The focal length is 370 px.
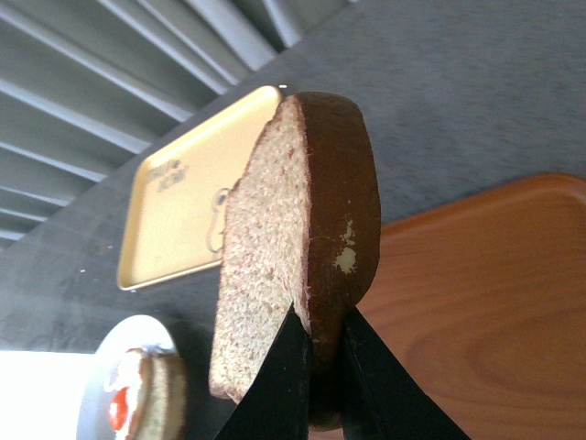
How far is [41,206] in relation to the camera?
83.0 centimetres

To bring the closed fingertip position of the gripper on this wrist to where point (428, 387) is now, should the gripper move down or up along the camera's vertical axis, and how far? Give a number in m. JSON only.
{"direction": "down", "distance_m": 0.086}

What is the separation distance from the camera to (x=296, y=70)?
444mm

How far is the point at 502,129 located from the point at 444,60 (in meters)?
0.093

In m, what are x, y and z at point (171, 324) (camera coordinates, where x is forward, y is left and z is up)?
(0.435, 0.146, -0.121)

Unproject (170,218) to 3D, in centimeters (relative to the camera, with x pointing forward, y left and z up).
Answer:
(51.0, 17.2, 0.8)

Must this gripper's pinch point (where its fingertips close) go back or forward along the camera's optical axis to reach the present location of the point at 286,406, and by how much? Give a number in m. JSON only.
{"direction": "back", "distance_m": 0.038}

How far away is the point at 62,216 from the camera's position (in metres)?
0.801

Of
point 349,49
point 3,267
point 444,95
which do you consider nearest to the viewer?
point 444,95

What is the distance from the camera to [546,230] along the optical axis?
22.8 cm

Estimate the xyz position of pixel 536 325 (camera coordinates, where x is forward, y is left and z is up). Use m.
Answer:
(0.216, -0.145, -0.061)

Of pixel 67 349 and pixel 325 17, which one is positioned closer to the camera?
pixel 325 17

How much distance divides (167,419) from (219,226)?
209 mm

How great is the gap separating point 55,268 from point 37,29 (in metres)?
0.474

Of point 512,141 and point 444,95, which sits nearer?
point 512,141

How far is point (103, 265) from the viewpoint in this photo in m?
0.599

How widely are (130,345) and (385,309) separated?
0.316 metres

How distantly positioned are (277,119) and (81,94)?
21.89 inches

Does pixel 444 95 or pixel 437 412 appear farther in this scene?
pixel 444 95

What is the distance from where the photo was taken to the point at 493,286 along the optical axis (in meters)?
0.236

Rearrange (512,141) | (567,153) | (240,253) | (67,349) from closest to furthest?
1. (240,253)
2. (567,153)
3. (512,141)
4. (67,349)

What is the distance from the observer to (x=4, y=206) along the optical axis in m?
0.822

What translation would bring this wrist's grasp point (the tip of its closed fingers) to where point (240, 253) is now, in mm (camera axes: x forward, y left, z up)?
(44, 29, 11)

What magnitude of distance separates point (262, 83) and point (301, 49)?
66 millimetres

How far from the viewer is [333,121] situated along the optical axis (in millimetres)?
100

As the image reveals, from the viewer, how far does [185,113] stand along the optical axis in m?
0.574

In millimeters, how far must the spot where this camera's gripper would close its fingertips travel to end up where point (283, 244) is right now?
20
